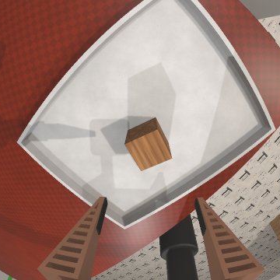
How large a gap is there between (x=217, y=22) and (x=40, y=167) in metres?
0.347

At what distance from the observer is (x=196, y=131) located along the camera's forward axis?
24.2cm

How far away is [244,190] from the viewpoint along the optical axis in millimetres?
1201

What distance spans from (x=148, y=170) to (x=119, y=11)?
22.3 cm

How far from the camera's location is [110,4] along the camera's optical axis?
0.176 m

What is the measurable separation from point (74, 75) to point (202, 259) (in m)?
2.198

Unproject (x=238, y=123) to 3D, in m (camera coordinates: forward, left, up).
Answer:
(0.233, -0.140, 0.024)

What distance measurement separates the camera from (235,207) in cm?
128.5

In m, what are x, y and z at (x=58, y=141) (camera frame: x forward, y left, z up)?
(0.256, 0.122, -0.002)

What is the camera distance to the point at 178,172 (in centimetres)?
27.2

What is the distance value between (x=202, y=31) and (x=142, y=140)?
150 mm

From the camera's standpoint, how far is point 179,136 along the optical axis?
246 mm

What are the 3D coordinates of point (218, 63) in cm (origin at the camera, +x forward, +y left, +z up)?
(19.9, -9.7, 9.6)

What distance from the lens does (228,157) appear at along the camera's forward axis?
0.249 m

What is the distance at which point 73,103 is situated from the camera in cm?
23.0

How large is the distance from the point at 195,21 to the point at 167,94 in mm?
100

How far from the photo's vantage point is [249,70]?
202mm

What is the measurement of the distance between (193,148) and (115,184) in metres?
0.135
